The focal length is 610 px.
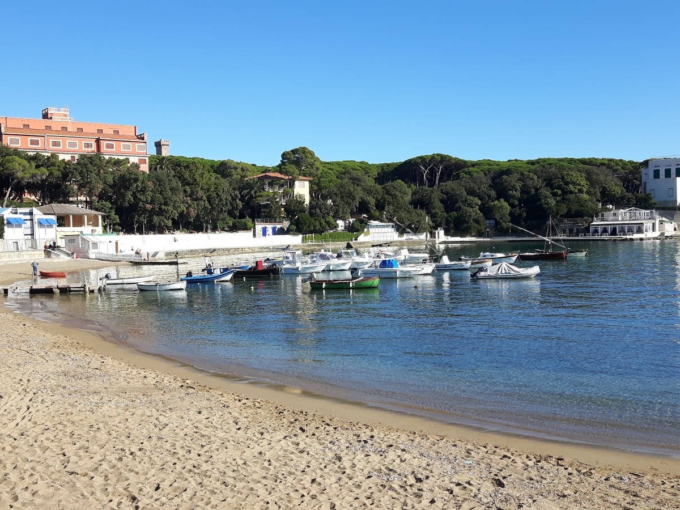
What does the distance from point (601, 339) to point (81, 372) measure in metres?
17.2

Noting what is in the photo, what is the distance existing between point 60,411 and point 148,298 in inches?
1030

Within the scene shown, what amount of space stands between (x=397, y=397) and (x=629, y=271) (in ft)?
139

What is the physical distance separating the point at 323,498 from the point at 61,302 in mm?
30171

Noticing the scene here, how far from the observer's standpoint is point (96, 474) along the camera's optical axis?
8.49 metres

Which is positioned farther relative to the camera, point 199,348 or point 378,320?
point 378,320

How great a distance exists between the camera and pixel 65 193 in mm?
72697

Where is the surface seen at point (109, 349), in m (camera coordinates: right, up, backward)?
(-7.78, -3.21, -20.54)

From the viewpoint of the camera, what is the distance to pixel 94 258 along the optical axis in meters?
63.6

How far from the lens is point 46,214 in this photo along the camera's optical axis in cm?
6492

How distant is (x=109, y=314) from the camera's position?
98.0 feet

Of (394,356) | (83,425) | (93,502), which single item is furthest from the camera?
(394,356)

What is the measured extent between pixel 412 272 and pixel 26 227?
40.2 meters

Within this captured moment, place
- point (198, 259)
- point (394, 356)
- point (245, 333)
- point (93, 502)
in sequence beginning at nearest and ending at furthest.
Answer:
point (93, 502) < point (394, 356) < point (245, 333) < point (198, 259)

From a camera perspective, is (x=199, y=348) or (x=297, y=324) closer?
(x=199, y=348)

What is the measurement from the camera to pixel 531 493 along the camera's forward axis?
332 inches

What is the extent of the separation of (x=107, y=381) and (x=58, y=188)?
6678 cm

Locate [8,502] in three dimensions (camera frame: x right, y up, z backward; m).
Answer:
(-4.06, -3.04, -7.43)

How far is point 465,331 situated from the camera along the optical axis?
79.3 feet

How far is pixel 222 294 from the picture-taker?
39851 mm

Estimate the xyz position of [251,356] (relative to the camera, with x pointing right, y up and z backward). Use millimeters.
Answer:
(-2859, -3259, -19699)

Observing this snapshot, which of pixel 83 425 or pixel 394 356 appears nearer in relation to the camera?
pixel 83 425

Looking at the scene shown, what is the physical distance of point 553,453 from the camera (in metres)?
10.7
